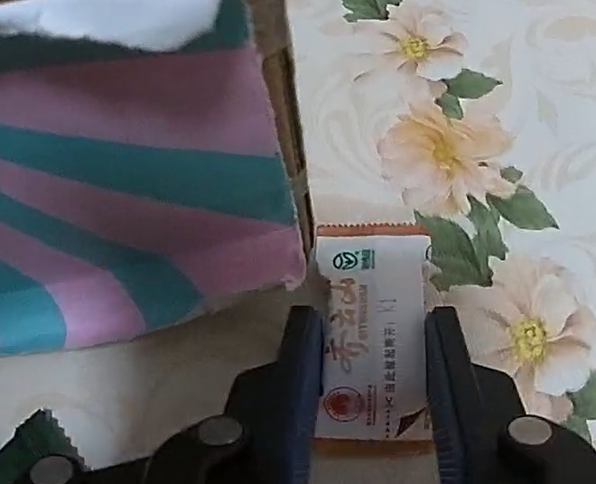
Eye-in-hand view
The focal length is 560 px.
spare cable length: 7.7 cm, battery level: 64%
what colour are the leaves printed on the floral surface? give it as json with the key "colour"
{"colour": "green"}
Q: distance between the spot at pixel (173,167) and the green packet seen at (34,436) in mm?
81
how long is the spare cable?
the spare cable is 7.7 cm long.
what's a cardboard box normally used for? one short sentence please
it's normally used for storing or carrying things.
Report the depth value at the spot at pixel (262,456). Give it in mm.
81
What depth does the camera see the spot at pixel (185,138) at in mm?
86
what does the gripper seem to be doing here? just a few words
picking up a small wrapped packet
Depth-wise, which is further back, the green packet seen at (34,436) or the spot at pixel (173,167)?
green packet seen at (34,436)
